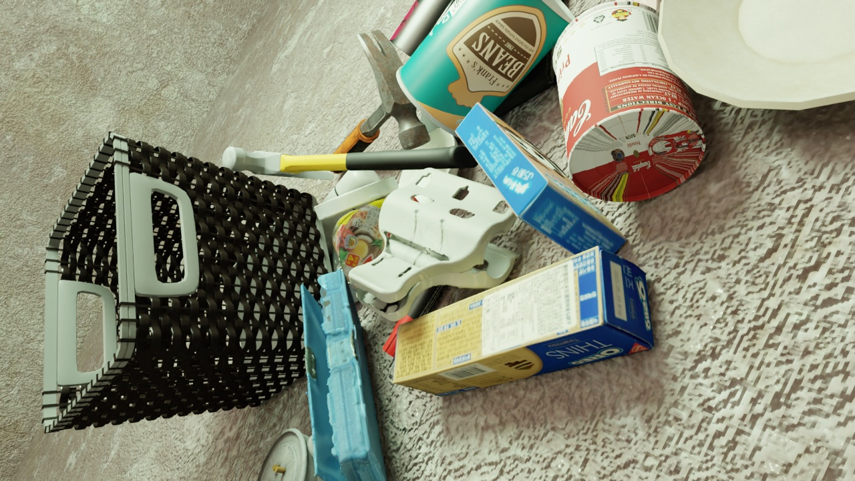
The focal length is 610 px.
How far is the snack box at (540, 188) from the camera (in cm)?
47.5
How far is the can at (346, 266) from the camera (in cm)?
73.1
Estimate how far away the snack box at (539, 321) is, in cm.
44.6
